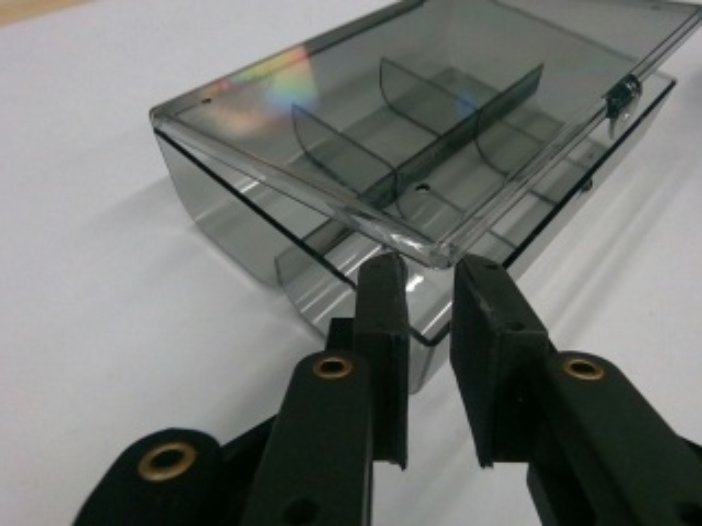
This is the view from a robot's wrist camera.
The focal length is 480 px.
If I'm looking through this camera, how far away is the surface at 527,419?
A) 0.075 m B) 0.147 m C) 0.039 m D) 0.285 m
A)
Give me the depth of the surface at 621,259.
A) 0.106 m B) 0.666 m C) 0.361 m D) 0.196 m
D)
I'm wondering how far the surface at 187,147 is from the surface at 174,193.
A) 0.051 m B) 0.036 m C) 0.026 m D) 0.018 m
A)
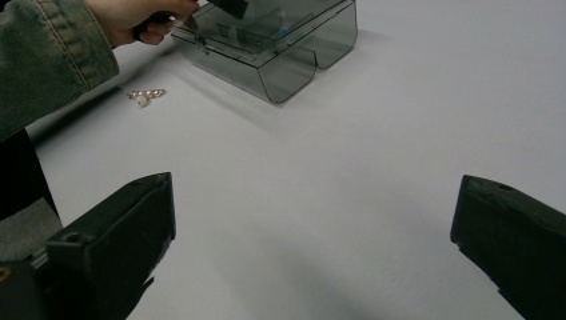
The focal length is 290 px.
If I'm looking through this camera, how far away is the surface at 60,88?
A) 0.329 m B) 0.645 m
A)
Give me the depth of the surface at 299,174.
A) 0.212 m B) 0.057 m C) 0.110 m D) 0.029 m
A)
I'm wondering how far the surface at 219,174 is from the surface at 60,88.
A) 1.894 m B) 0.954 m C) 0.480 m D) 0.242 m
D)
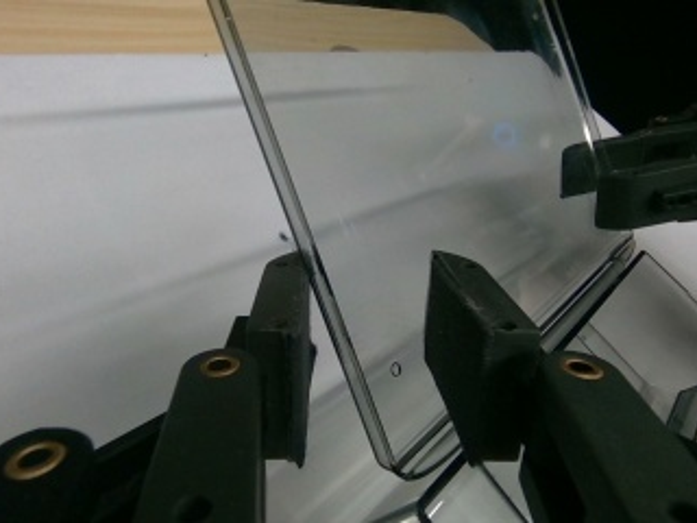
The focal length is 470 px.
If I'm looking through this camera, how far away is the surface at 81,406?
A) 0.828 m B) 0.432 m C) 0.118 m D) 0.226 m
C)
Give me the depth of the surface at 576,303.
A) 0.355 m B) 0.168 m C) 1.583 m D) 0.750 m
B)
I'm wondering how far the surface at 81,406 is from the surface at 184,297.
A) 0.044 m B) 0.024 m
A)
